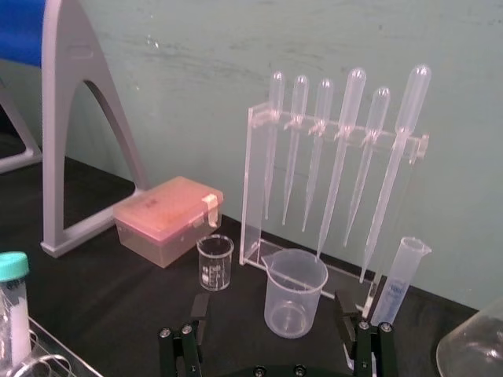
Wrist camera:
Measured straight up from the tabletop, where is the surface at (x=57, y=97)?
Measured up from the tabletop, the surface at (x=57, y=97) is at 182 mm.

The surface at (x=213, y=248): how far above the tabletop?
Relative to the tabletop, the height of the surface at (x=213, y=248) is 40 mm.

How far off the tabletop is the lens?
The lens's height over the tabletop is 263 mm.

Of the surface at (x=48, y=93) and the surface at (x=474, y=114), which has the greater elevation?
The one that's higher is the surface at (x=48, y=93).

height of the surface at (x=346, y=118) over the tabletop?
The surface at (x=346, y=118) is 190 mm above the tabletop.

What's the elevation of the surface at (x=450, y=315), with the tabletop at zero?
Measured up from the tabletop, the surface at (x=450, y=315) is at 0 mm.

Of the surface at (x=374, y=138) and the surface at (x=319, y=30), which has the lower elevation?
Of the surface at (x=374, y=138) and the surface at (x=319, y=30), the surface at (x=374, y=138) is lower.

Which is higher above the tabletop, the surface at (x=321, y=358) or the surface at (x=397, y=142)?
The one that's higher is the surface at (x=397, y=142).

